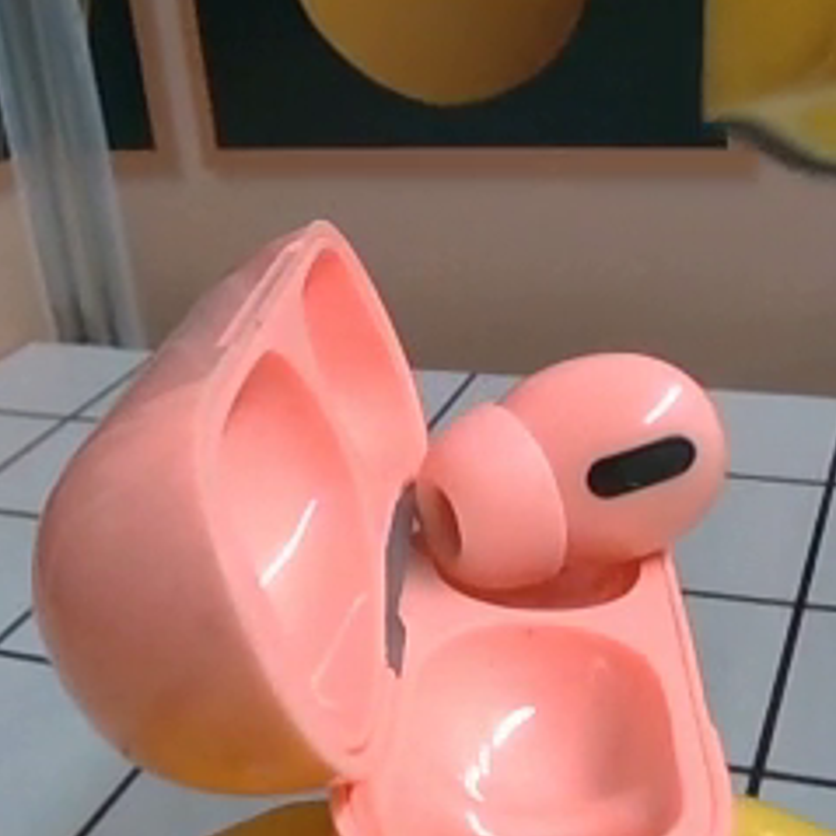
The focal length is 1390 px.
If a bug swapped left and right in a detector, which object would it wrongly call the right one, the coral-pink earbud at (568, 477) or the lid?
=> the lid
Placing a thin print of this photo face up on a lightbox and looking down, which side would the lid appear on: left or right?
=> left
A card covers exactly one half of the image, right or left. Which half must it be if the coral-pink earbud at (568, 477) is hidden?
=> right
